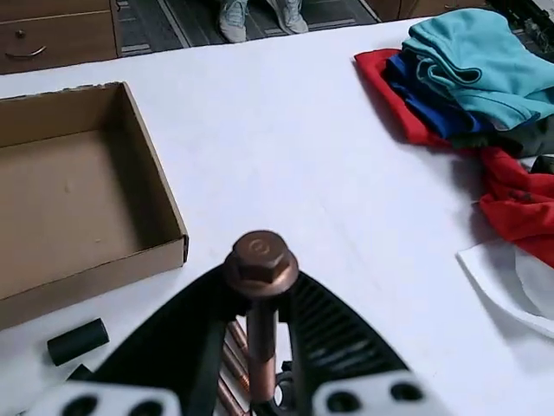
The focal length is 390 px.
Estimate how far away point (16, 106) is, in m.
0.304
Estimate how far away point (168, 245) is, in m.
0.275
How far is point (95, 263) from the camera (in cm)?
30.2
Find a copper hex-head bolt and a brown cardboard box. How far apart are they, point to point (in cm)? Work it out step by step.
Copper hex-head bolt: pixel (260, 264), depth ~ 10.6 cm
Brown cardboard box: pixel (91, 223), depth ~ 31.7 cm
Offset in the image plane ~ 14.6 cm
Depth offset = 31.7 - 10.6 = 21.1 cm
Straight-line distance = sqrt(offset in the image plane**2 + depth offset**2) = sqrt(14.6**2 + 21.1**2) = 25.7 cm
